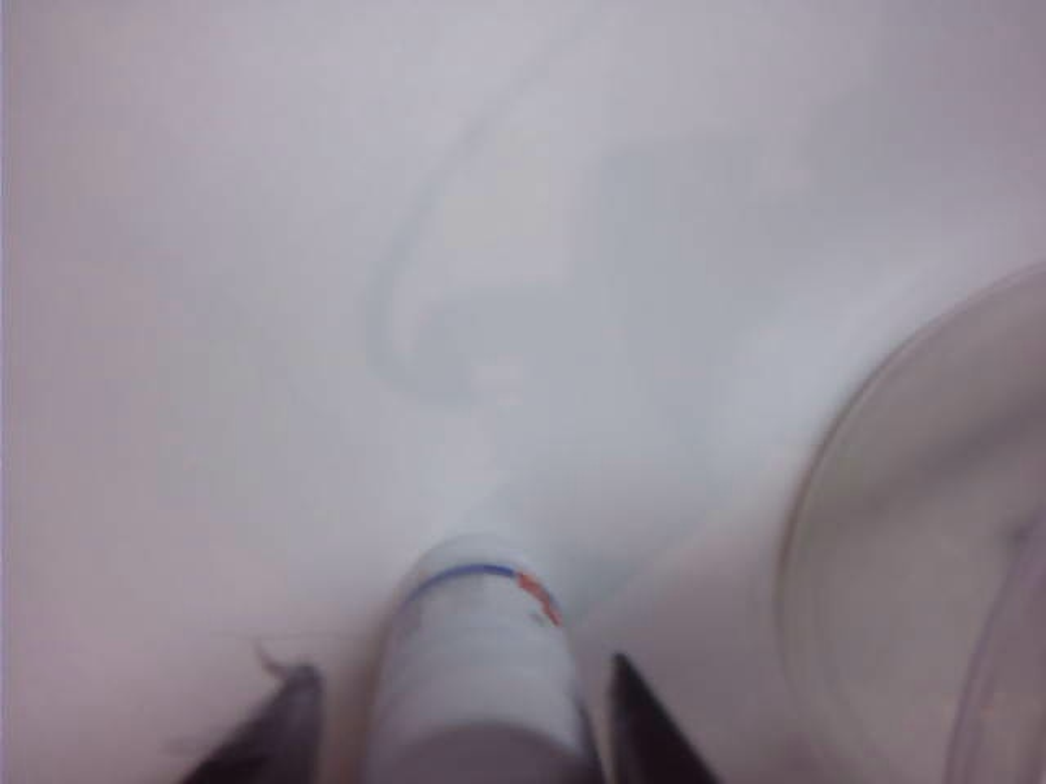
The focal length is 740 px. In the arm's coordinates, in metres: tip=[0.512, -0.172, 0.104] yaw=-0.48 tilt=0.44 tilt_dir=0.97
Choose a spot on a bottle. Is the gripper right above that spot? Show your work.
Bottle: pixel (482, 645)
Spot straight below the gripper: (464, 690)
Error right in the image ~ 0.002 m
Error up in the image ~ 0.003 m
Image right, in the arm's axes = (cos(yaw), sin(yaw)) = (cos(-0.48), sin(-0.48)) = (0.887, -0.462)
Image up, in the arm's axes = (-sin(yaw), cos(yaw)) = (0.462, 0.887)
Move = error right * image right + error up * image up = 0.002 * (0.887, -0.462) + 0.003 * (0.462, 0.887) = (0.003, 0.002) m
Target = tip + move = (0.512, -0.172) + (0.003, 0.002) = (0.515, -0.170) m
Distance to move = sqrt(0.003**2 + 0.002**2) = 0.004 m
Lined up (within 0.02 m)? 0.004 < 0.02, so yes
